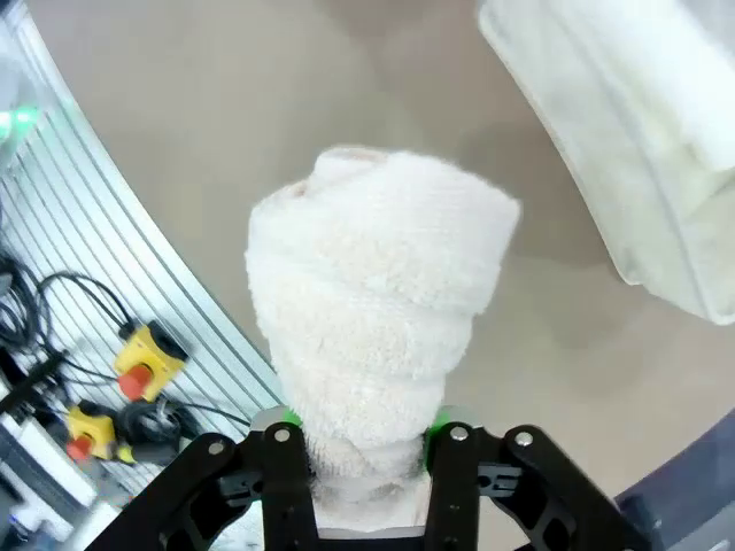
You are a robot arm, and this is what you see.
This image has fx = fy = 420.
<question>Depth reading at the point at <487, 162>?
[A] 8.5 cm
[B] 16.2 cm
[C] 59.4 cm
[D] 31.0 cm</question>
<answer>[D] 31.0 cm</answer>
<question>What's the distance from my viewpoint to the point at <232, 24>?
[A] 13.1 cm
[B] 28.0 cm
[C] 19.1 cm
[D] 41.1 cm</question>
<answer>[B] 28.0 cm</answer>
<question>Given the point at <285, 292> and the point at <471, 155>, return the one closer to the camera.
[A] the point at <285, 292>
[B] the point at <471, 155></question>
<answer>[A] the point at <285, 292></answer>
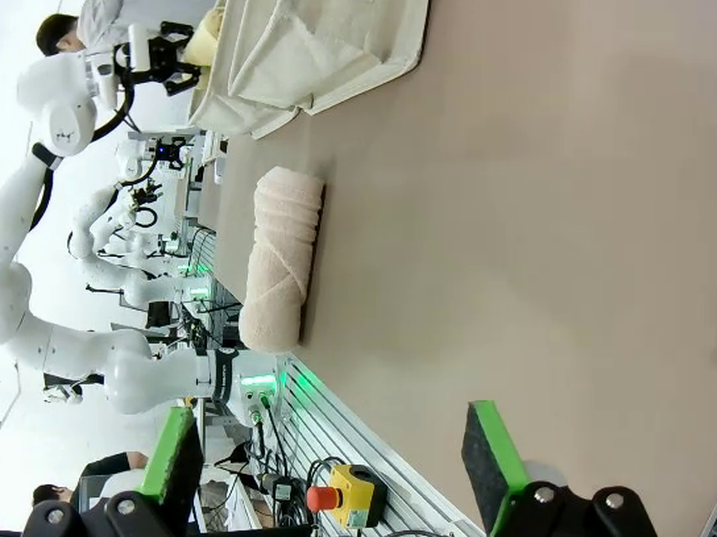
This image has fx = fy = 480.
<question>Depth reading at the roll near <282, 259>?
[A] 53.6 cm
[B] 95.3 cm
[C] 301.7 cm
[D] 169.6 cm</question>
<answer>[A] 53.6 cm</answer>
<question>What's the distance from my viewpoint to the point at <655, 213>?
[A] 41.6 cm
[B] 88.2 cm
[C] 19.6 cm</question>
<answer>[C] 19.6 cm</answer>
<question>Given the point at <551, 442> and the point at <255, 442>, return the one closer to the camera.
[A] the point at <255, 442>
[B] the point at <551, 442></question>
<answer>[B] the point at <551, 442></answer>
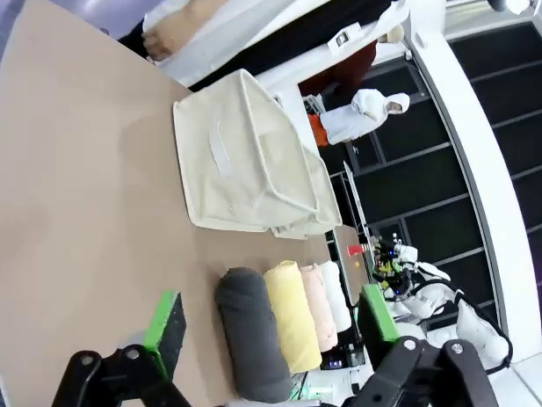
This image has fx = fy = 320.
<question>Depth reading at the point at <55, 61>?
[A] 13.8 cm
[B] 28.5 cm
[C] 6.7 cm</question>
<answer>[B] 28.5 cm</answer>
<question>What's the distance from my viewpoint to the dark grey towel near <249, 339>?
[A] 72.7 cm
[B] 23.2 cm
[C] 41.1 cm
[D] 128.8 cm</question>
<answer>[C] 41.1 cm</answer>
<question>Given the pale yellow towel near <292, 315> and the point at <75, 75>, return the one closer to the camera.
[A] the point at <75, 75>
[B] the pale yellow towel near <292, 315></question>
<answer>[A] the point at <75, 75></answer>
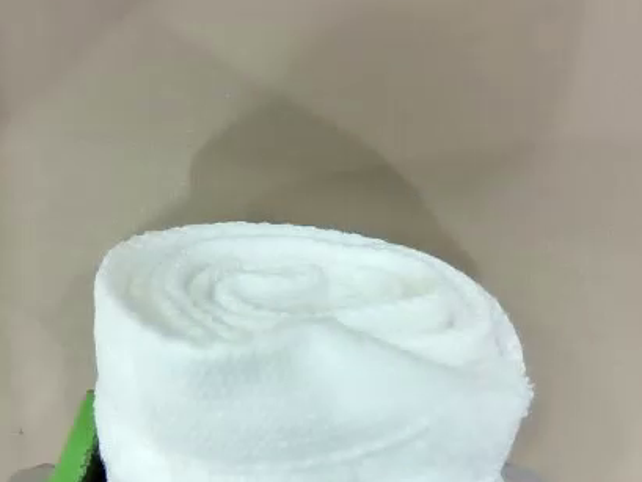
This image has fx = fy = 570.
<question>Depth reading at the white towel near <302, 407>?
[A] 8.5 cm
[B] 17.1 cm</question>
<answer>[A] 8.5 cm</answer>
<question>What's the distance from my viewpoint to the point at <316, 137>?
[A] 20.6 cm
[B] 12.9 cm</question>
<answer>[B] 12.9 cm</answer>
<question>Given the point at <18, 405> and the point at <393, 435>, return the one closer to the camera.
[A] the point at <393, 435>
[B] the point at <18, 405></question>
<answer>[A] the point at <393, 435></answer>
